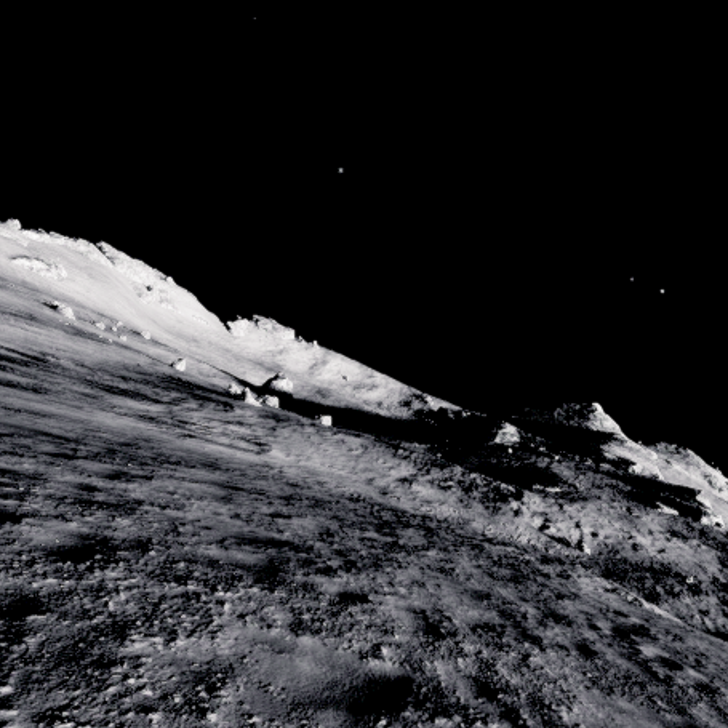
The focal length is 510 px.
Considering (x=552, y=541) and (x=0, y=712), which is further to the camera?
(x=552, y=541)

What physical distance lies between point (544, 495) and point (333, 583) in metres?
33.2

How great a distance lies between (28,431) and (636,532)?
34.4 m

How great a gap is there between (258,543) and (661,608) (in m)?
19.0

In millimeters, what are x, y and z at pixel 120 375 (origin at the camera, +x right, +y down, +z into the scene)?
(-14391, 878, 30005)

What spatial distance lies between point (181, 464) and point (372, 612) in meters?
7.82

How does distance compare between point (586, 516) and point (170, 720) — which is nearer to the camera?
point (170, 720)

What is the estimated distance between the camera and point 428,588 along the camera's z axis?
8213 millimetres

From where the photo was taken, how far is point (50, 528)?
5.05m

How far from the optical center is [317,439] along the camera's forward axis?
29822 mm

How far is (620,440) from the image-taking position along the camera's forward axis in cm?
6583

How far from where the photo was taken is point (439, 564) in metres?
10.8

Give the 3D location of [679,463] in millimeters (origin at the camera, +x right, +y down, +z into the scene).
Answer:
(47358, 15501, 76949)

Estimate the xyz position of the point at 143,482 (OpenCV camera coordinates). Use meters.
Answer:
(-3.92, 2.16, 8.82)

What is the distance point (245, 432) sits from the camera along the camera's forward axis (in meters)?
24.9

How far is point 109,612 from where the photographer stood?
12.2 ft

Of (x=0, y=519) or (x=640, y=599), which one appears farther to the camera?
(x=640, y=599)

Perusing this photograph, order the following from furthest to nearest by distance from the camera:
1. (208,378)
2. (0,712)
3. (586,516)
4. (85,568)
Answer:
(208,378)
(586,516)
(85,568)
(0,712)

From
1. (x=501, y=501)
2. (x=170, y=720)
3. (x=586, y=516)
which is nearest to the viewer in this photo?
(x=170, y=720)

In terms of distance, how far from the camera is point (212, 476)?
12117mm

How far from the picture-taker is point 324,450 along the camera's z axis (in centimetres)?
2728

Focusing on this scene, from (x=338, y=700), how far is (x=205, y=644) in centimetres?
110

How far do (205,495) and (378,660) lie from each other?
19.5 feet
